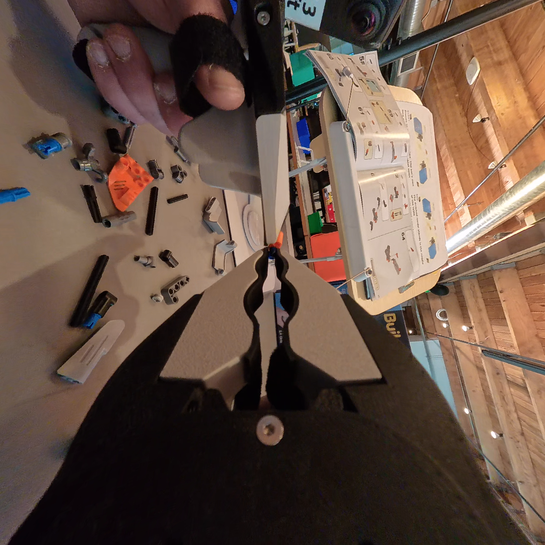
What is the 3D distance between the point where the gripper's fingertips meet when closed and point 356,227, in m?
0.199

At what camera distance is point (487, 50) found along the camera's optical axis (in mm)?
3115

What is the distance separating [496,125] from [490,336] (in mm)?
3593

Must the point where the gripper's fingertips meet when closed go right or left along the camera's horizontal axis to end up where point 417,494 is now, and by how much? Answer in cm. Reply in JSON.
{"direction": "right", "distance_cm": 2.6}

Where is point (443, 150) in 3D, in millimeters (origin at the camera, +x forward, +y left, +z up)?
(4725, -3534, 2525)

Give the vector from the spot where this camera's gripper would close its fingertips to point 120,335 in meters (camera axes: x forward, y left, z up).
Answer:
(0.003, 0.103, -0.058)

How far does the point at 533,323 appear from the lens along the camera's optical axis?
133.33 inches

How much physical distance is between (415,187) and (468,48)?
4948 mm

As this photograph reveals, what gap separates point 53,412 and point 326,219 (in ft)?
12.663

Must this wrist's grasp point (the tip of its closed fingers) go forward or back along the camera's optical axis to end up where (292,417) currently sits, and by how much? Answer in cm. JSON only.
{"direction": "back", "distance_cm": 10.1}

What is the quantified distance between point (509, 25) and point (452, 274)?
11.570 feet

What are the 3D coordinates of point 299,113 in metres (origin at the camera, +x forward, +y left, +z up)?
(2.490, -0.292, 1.726)

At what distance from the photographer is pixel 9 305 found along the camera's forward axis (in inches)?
4.21

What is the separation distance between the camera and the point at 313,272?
0.108 m

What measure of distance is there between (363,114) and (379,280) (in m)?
0.228

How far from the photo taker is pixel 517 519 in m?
3.956

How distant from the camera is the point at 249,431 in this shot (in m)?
0.049

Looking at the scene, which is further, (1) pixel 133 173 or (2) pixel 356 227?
(2) pixel 356 227

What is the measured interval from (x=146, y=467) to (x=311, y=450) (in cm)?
3.2

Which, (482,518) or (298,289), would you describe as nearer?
(482,518)

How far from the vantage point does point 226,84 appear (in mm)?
109

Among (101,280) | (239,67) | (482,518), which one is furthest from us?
(101,280)

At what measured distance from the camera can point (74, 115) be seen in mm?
149

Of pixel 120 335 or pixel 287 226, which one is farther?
pixel 287 226

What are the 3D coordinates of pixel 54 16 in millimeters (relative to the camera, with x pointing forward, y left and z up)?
(146, 140, 164)

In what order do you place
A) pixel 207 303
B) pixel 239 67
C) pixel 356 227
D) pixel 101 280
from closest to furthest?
pixel 207 303 → pixel 239 67 → pixel 101 280 → pixel 356 227

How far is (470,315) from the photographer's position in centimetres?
459.4
